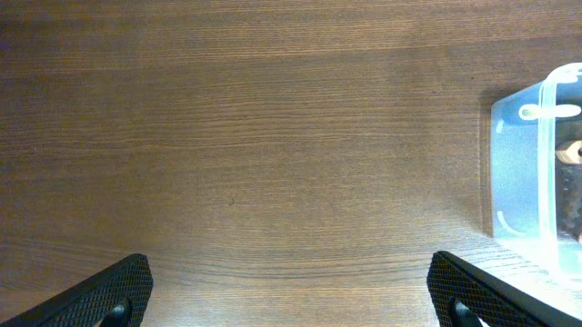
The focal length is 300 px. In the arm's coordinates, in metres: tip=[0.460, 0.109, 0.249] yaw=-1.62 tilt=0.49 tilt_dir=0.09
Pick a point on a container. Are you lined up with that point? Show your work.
Container: at (536, 117)
Spot straight below the gripper: (307, 198)
Error right in the image ~ 0.197 m
Error up in the image ~ 0.079 m
Image right, in the arm's axes = (cos(yaw), sin(yaw)) = (cos(-1.62), sin(-1.62)) = (-0.049, -0.999)
Image up, in the arm's axes = (-sin(yaw), cos(yaw)) = (0.999, -0.049)
Move = error right * image right + error up * image up = 0.197 * (-0.049, -0.999) + 0.079 * (0.999, -0.049) = (0.069, -0.201) m
New position = tip + move = (0.460, 0.109) + (0.069, -0.201) = (0.529, -0.092) m
Length of the move = sqrt(0.069**2 + (-0.201)**2) = 0.213 m
Lined up (within 0.02 m)? 0.213 >= 0.02, so no
